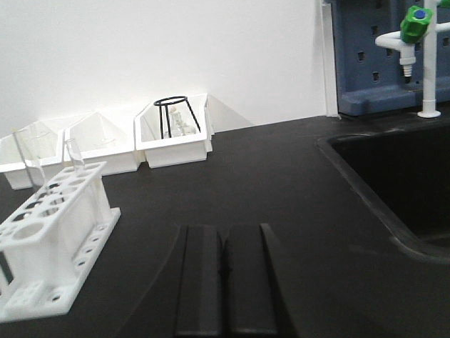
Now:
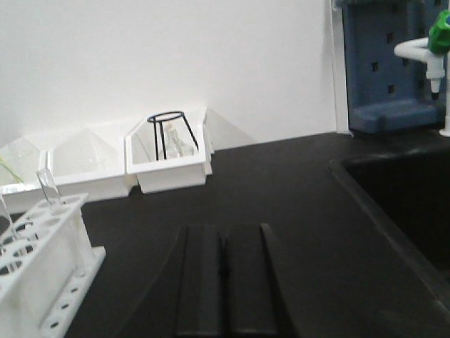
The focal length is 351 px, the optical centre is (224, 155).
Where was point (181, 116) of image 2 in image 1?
[184, 101]
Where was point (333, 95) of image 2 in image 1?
[323, 82]
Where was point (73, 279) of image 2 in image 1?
[94, 231]
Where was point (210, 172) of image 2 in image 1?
[211, 150]
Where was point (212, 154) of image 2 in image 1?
[212, 135]
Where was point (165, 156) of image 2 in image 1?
[170, 135]
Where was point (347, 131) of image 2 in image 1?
[336, 115]
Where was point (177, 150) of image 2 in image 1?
[180, 130]
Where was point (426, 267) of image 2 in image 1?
[387, 217]
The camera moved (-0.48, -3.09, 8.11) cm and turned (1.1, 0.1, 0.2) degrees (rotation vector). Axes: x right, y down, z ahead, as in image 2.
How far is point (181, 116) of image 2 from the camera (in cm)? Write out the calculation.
Same point in image 1: (184, 101)
Lens distortion: small
Corrected for the turn = (184, 101) rotated by (-1.1, -0.1, -0.2) degrees = (183, 108)
Parallax in y = 108 − 116 = -8 px, too small to triangulate
Estimated depth ≈ 74.9 cm
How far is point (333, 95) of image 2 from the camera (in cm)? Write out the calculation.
Same point in image 1: (323, 82)
Lens distortion: small
Corrected for the turn = (323, 82) rotated by (-1.1, -0.1, -0.2) degrees = (322, 89)
Parallax in x = 322 − 333 = -11 px
Pixels from centre = 322 − 224 = 98 px
Depth = (focal length × move right − pixels from centre × move ahead) ÷ parallax = (351 × (-0.48) − 98 × 8.11) ÷ (-11) = (-168.48 − 794.78) ÷ (-11) = -963.26 ÷ (-11) = 87.6 cm
